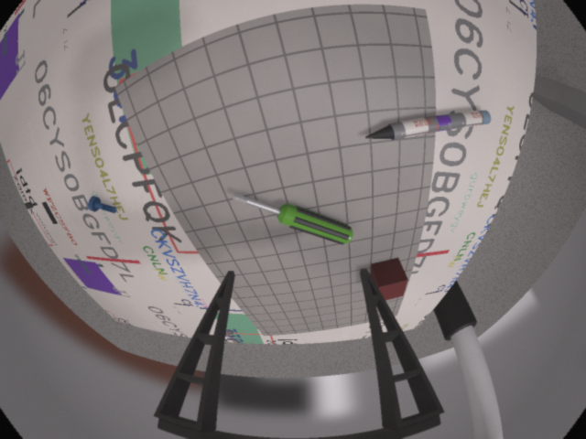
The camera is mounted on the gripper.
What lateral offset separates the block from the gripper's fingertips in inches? 3.3in to the right
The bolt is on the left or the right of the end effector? Left
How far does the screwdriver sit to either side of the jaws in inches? 0.2in to the right
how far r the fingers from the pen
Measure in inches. 5.0in
